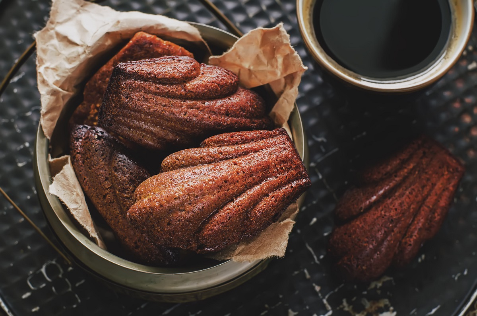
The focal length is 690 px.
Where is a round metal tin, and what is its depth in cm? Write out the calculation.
Location: (142, 273)
Endpoints: (75, 261), (306, 162)
Span in the image = sqrt((306 - 75)^2 + (261 - 162)^2) = 251 px
Physical span: about 11.0 cm
Depth = focal length * physical span / span in the image = 690 * 11.0 / 251 = 30.2 cm
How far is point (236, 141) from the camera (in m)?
0.292
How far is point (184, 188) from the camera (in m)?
0.274
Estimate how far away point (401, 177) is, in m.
0.352
